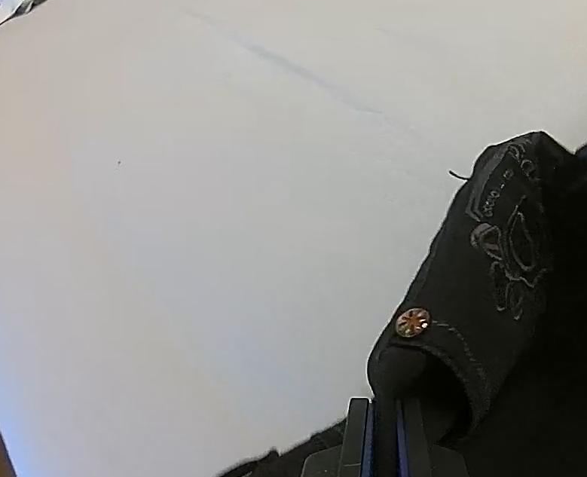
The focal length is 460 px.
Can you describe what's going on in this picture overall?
A piece of black fabric, probably a garment, lies folded on a plain white surface. It has stitched decoration and a shiny metal button or stud. Dark gripper fingers reach in from the bottom edge, right by the cloth.

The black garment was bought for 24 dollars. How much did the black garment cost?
It cost 24 dollars.

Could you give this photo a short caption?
Black embroidered fabric on white

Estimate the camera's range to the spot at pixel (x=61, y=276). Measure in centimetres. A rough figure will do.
Roughly 32 centimeters.

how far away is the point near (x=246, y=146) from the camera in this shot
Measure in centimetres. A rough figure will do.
Approximately 38 centimeters.

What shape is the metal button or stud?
It is round.

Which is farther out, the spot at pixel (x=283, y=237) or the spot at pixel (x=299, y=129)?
The spot at pixel (x=299, y=129), by depth.

